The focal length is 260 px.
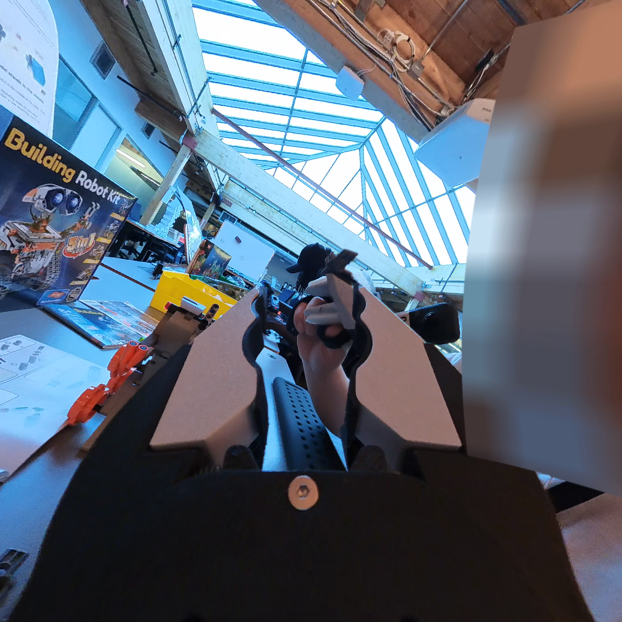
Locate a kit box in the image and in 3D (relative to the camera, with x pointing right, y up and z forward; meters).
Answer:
(50,229), at (-0.335, 0.105, 0.336)

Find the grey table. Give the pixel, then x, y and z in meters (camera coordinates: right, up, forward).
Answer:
(40,471), at (-0.198, -0.118, 0.192)

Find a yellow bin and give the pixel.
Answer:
[188,293]

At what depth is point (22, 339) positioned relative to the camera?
1.022ft

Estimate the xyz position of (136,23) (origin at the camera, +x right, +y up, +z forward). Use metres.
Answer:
(-2.696, 4.456, 4.040)

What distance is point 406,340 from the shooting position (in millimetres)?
94

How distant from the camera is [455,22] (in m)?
2.083

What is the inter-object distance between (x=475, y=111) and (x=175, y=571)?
2.496 m

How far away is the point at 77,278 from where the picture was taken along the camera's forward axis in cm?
44.2

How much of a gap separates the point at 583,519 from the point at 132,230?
541.5 centimetres

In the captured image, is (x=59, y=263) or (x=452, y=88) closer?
(x=59, y=263)

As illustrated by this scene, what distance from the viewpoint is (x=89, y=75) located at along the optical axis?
14.870 feet

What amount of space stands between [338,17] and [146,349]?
310.7cm

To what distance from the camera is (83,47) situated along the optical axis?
419.9cm

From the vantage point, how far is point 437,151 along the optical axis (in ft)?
7.219

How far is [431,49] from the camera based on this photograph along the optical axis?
2.324 m

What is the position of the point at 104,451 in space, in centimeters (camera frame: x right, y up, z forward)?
(-4.8, -3.3, 6.1)

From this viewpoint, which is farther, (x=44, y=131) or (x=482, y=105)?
(x=482, y=105)

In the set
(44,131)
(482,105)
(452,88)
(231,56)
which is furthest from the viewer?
(231,56)

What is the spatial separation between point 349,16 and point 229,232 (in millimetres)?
2790
